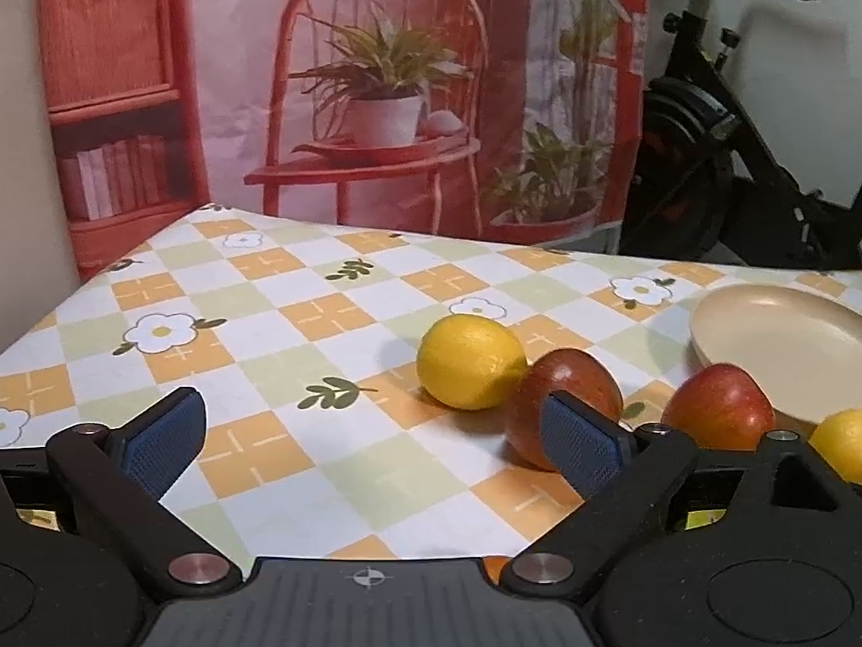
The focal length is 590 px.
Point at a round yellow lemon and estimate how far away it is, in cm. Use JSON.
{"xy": [470, 363], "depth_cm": 31.3}
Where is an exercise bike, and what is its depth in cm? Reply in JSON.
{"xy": [687, 205], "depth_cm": 132.8}
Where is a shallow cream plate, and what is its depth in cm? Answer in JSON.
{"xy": [817, 359], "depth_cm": 34.8}
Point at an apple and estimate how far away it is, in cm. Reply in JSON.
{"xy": [722, 409], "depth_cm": 24.9}
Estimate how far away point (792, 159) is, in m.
1.256
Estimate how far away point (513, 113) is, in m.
1.112
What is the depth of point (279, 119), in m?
0.877
